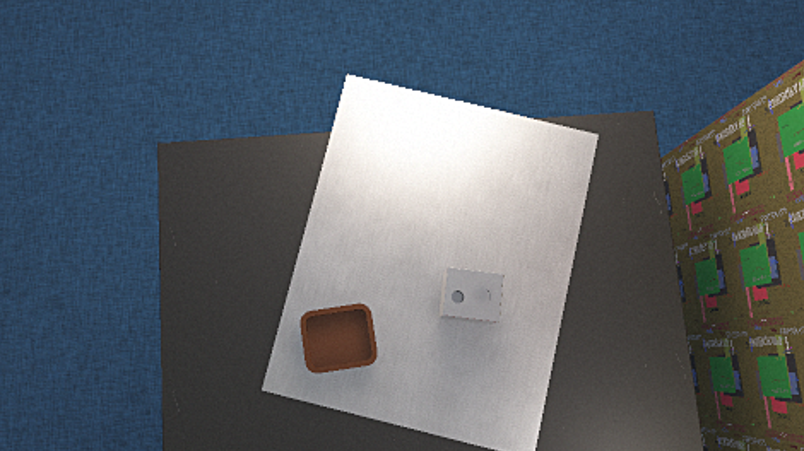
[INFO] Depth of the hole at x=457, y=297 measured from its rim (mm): 16mm
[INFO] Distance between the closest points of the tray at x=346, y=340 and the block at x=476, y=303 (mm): 105mm
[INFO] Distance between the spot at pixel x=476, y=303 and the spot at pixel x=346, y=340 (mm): 215mm
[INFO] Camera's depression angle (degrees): 80 deg
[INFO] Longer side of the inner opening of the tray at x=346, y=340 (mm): 96mm
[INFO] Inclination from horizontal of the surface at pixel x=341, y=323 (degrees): 0 deg
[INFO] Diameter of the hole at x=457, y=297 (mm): 19mm
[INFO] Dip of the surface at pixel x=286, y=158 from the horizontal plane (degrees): 0 deg
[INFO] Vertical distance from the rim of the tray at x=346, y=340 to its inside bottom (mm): 14mm
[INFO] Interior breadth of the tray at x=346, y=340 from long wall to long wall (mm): 80mm
